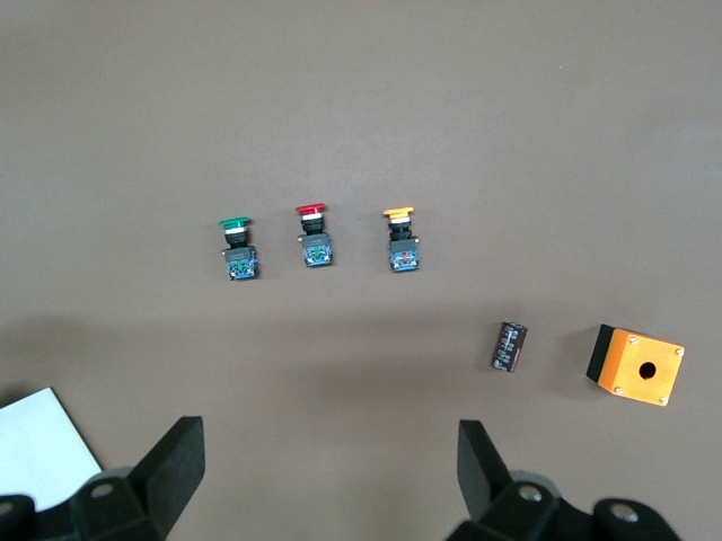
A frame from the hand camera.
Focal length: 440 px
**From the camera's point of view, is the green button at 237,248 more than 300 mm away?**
Yes.

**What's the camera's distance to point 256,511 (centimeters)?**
62.0 cm.

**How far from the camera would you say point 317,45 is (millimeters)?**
554 mm.

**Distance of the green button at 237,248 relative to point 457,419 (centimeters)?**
37.7 cm.

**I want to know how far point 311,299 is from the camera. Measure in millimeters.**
588 mm.

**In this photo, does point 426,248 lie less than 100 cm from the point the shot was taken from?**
Yes.

